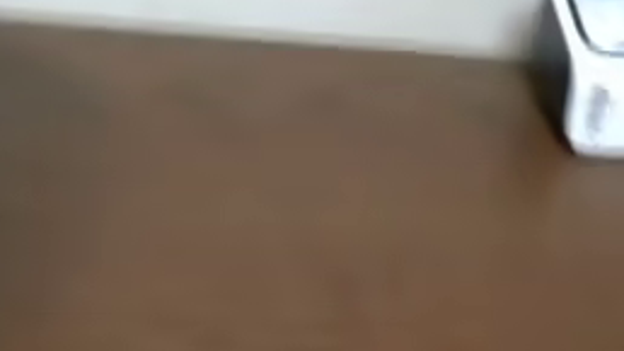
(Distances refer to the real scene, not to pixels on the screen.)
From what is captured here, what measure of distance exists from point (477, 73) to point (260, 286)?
0.290 m

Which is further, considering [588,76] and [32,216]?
[588,76]

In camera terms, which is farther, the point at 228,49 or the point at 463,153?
the point at 228,49

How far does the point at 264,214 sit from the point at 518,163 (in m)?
0.164

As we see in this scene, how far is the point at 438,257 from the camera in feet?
1.299

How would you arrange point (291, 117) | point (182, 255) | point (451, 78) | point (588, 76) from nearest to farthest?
1. point (182, 255)
2. point (588, 76)
3. point (291, 117)
4. point (451, 78)

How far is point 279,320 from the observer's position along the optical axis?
0.352m

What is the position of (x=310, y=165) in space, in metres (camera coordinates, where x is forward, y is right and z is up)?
(0.465, 0.001, 0.005)

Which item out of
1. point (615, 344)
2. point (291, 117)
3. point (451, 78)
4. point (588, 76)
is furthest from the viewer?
point (451, 78)

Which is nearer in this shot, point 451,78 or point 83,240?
point 83,240

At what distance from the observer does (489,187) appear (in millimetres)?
455

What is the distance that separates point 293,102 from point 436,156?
0.103 meters

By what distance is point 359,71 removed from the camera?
0.575 m

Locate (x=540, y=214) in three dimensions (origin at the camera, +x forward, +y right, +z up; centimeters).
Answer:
(43.3, 12.9, -2.1)

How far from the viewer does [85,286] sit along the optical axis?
368 mm

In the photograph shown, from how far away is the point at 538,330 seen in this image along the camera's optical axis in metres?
0.350

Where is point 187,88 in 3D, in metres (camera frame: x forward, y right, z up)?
(0.534, -0.074, 0.053)

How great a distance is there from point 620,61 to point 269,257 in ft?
0.824

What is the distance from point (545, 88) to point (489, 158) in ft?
0.321

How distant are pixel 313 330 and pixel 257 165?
0.453 ft

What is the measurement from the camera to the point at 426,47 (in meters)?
0.618

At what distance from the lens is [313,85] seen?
0.551 meters

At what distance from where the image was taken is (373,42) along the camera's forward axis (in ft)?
2.022
